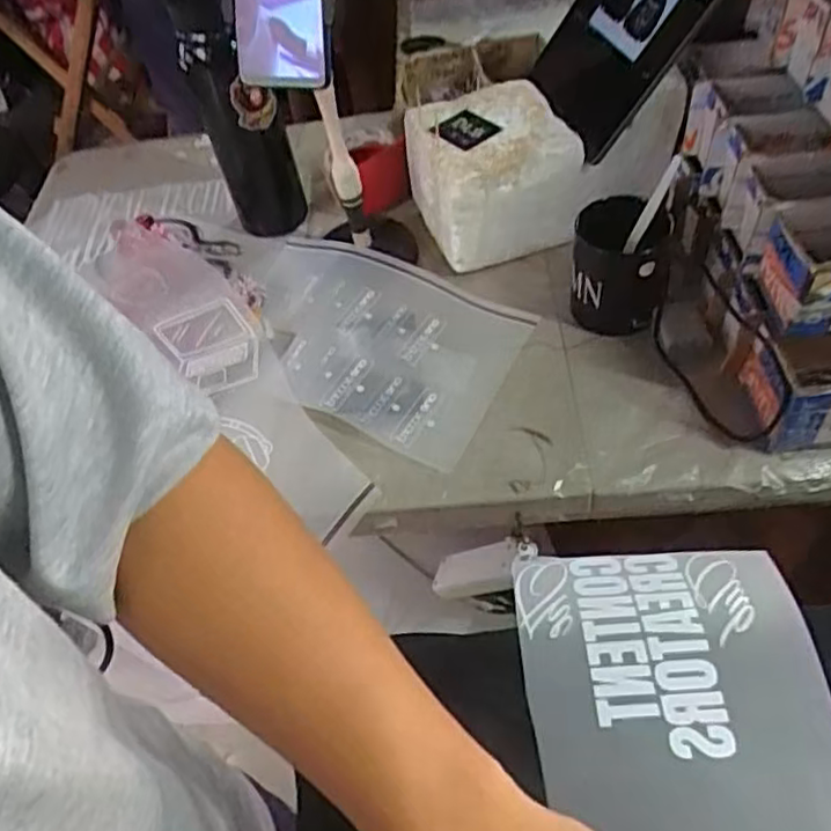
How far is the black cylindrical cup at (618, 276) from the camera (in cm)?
67.6
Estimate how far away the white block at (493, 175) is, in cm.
75.6
